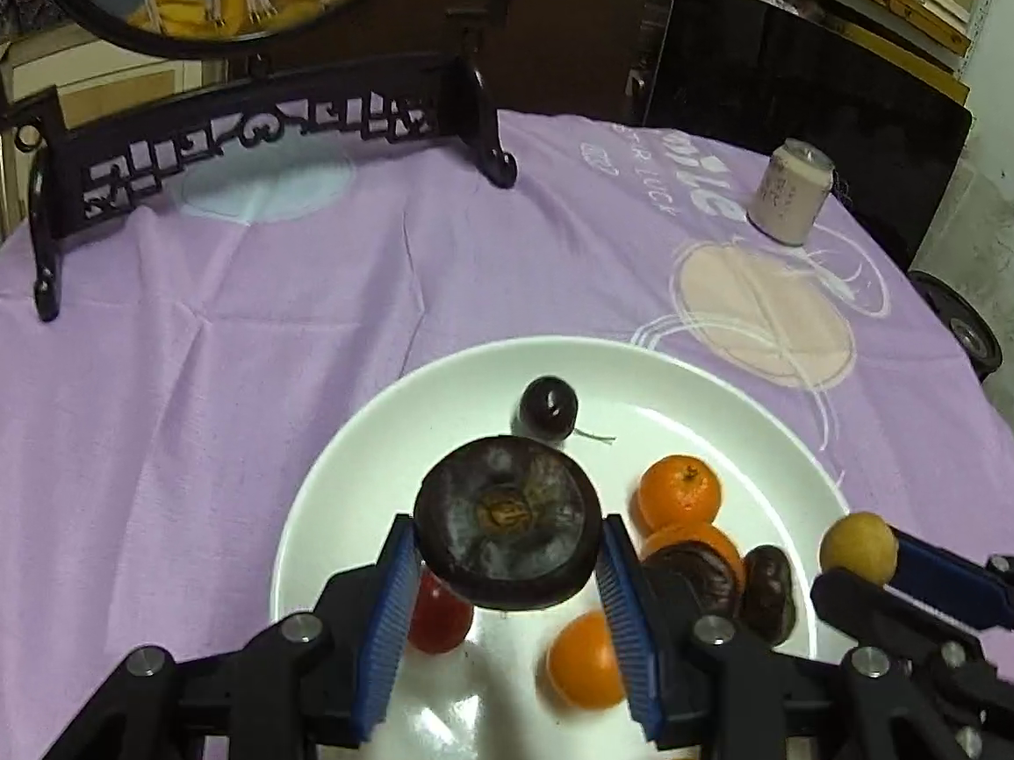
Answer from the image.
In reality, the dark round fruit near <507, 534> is 1.6 inches wide.
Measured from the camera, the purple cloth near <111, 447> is 8.7 inches away.
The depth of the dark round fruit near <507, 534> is 4.3 inches.
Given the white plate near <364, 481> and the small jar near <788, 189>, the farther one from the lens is the small jar.
